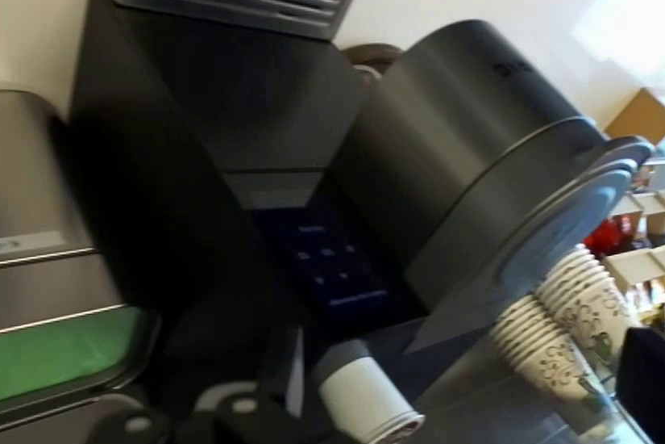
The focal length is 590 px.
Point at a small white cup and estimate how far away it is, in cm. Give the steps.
Position in the image: (367, 394)
Opposite edges: (324, 354), (397, 442)
Apparent size = sqrt((397 - 324)^2 + (442 - 354)^2) = 114 px
True size ≈ 6.2 cm
Distance = focal length * true size / apparent size = 590 * 6.2 / 114 = 32.1 cm
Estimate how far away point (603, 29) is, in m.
0.83
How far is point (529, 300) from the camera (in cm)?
81.3
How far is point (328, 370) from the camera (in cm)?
32.5
